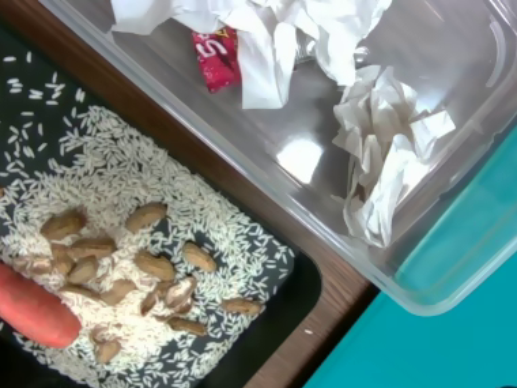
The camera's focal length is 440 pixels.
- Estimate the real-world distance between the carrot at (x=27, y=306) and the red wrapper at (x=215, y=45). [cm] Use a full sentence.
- Measured point to point, the carrot at (x=27, y=306) and the red wrapper at (x=215, y=45) are 19.0 cm apart.
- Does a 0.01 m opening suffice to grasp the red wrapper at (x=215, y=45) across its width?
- no
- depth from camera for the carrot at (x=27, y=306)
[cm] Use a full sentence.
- Seen from the camera, the carrot at (x=27, y=306) lies at a depth of 26.9 cm.
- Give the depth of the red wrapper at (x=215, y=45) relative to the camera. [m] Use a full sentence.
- The distance between the lens and the red wrapper at (x=215, y=45) is 0.224 m.
